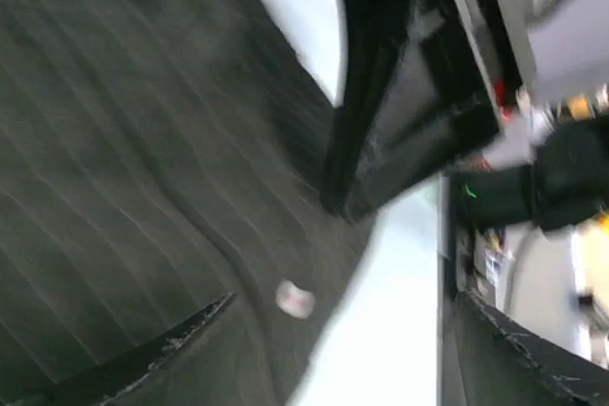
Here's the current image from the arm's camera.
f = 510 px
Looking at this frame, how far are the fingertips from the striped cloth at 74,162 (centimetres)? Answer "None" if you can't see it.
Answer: 10.2 centimeters
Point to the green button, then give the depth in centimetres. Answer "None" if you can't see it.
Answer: None
